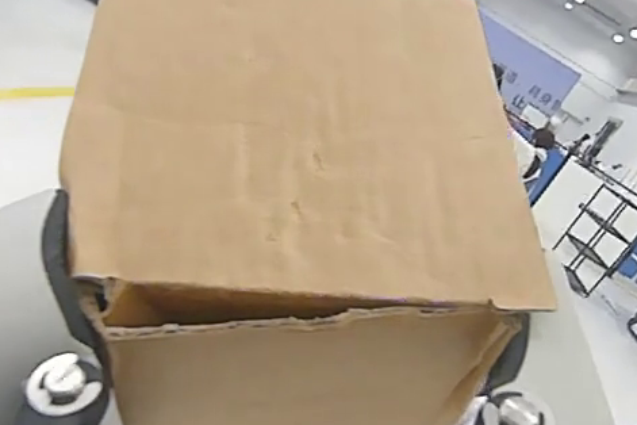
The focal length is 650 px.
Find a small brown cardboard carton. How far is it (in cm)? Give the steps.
Pixel: (309, 260)
Endpoints: (70, 222), (527, 209)
Size in the image = √((527 − 70)² + (222 − 209)²) = 457 px
Real size ≈ 7.6 cm
Distance from the camera = focal length × real size ÷ size in the image = 650 × 7.6 ÷ 457 = 10.8 cm
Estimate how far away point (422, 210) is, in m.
0.109
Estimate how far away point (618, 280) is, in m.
7.190
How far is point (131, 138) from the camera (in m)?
0.111
